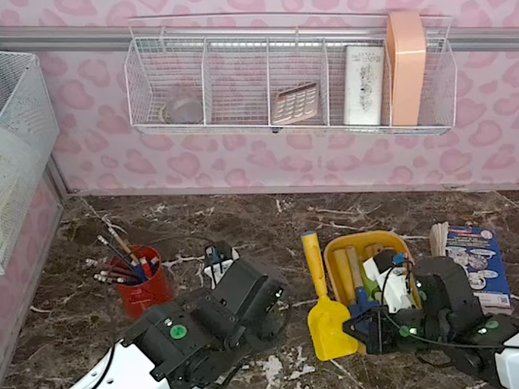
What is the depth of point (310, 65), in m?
1.038
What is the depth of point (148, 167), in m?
1.225
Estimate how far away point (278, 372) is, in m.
0.949
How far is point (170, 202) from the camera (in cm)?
122.1
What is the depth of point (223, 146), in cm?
118.2
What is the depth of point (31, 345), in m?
0.993
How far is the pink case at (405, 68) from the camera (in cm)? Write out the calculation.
Edges: (405, 9), (405, 127)
Real size: about 18.7 cm
Size in pixels = 127 - 9 = 118 px
Focal length: about 540 px
Distance from the camera = focal length * real size / size in pixels = 540 * 18.7 / 118 = 85.6 cm
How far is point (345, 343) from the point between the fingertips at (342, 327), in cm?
2.7
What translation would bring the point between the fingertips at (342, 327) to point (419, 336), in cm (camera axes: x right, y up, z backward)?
9.5, 0.7, 10.9
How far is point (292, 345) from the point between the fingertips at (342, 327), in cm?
17.0
